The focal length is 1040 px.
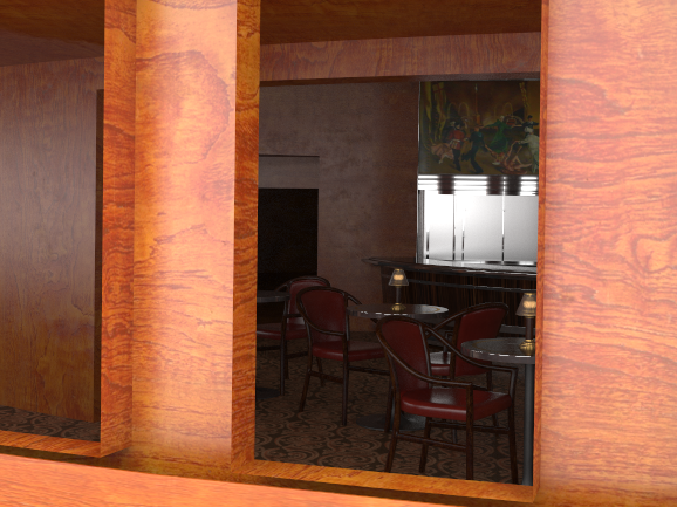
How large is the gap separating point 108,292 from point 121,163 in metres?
0.39

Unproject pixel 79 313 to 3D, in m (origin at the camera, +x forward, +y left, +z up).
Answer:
(6.52, 1.62, -0.37)

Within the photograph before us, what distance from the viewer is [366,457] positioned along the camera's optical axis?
223 inches

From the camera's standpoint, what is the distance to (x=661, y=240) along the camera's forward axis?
8.83ft

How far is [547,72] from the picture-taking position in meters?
2.75

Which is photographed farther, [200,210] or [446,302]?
[446,302]

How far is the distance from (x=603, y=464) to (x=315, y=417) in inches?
160

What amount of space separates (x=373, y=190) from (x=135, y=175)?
37.3 ft

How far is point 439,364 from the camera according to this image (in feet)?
19.8

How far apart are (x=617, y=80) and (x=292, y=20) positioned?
255 centimetres

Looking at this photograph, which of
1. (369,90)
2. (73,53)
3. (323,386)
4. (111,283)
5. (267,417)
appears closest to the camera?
(111,283)

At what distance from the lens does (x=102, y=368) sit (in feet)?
10.1

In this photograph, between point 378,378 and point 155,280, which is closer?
point 155,280

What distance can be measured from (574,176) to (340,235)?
11830 mm

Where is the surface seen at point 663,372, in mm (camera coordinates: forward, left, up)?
(2705, -848, -312)

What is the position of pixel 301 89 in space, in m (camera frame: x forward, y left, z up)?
(14.41, 0.51, 2.28)

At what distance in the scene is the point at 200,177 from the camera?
310 centimetres

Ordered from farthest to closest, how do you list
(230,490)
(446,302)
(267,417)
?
(446,302), (267,417), (230,490)

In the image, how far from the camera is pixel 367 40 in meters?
5.50

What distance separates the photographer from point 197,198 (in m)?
3.11

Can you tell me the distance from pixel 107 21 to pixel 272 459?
3136mm

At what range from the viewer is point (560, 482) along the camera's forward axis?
9.15ft

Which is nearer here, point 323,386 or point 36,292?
point 36,292
